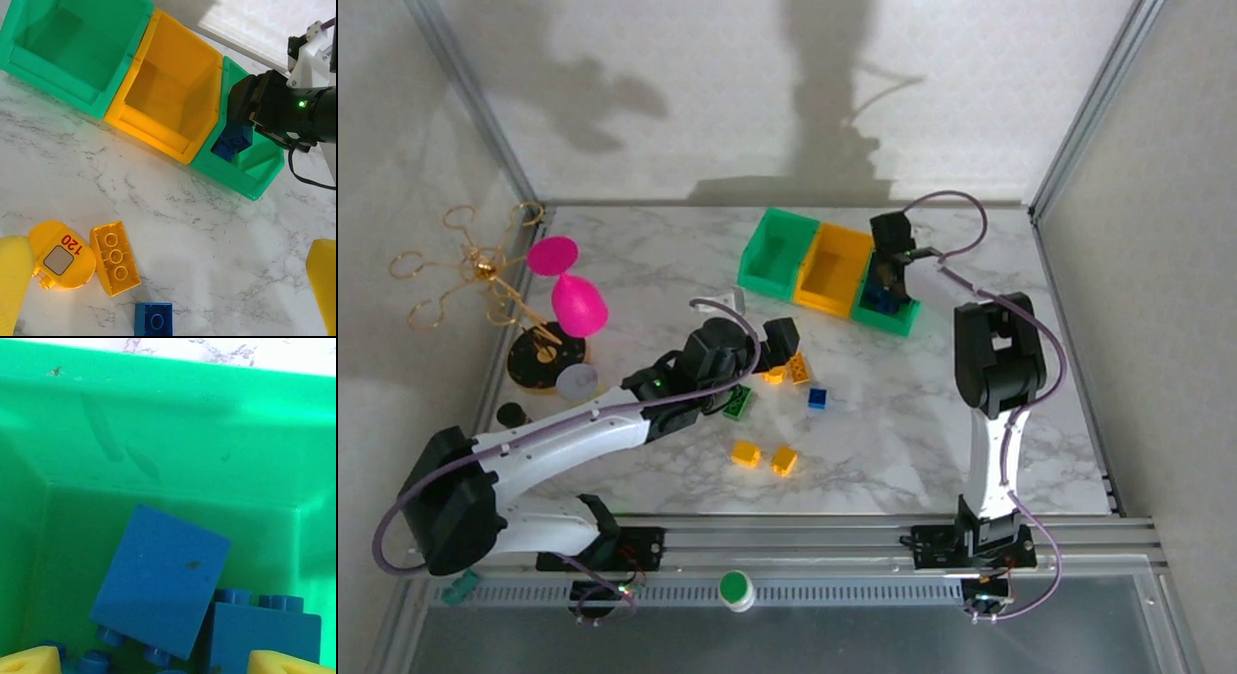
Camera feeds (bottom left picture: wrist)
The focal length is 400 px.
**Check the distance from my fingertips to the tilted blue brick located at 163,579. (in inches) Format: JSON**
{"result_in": 1.2}

